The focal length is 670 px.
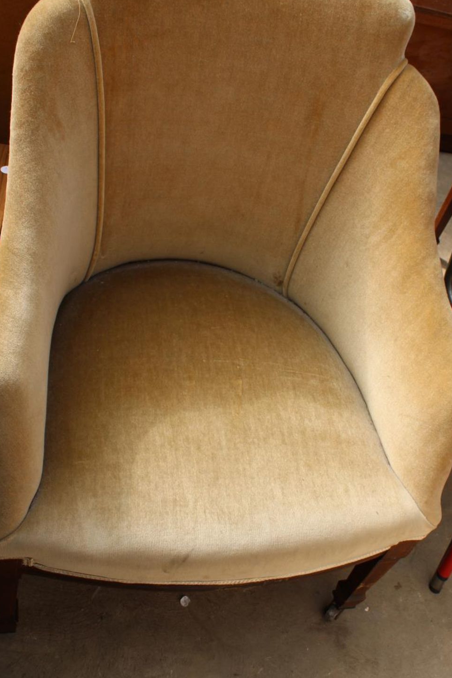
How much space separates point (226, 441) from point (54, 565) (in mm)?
261

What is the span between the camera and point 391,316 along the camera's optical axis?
0.96 m

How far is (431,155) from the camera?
96cm

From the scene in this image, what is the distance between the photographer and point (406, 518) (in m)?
0.91

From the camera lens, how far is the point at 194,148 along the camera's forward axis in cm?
101

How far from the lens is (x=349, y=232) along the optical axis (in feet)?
3.40

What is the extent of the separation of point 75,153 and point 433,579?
1.00 meters

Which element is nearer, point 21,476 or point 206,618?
point 21,476

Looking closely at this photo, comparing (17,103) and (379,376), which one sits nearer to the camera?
(17,103)

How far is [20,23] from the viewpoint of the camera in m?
1.13

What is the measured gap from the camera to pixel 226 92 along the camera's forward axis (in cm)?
97

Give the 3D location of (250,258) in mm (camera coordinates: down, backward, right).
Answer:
(-138, -1137, 43)

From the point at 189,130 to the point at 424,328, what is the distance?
45 centimetres

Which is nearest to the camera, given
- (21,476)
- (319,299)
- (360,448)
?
(21,476)

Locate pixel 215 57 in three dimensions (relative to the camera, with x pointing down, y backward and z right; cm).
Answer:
(-40, -94, -1)

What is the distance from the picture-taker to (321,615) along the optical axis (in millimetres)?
1188

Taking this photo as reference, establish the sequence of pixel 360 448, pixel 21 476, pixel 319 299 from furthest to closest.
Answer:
pixel 319 299, pixel 360 448, pixel 21 476

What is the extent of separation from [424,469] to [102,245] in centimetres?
59

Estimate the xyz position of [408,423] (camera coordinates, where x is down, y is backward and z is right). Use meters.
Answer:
(0.12, -0.91, 0.25)

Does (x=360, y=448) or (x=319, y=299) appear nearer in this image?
(x=360, y=448)

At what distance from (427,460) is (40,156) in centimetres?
63

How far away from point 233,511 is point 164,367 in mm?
235

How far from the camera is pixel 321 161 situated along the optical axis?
103cm
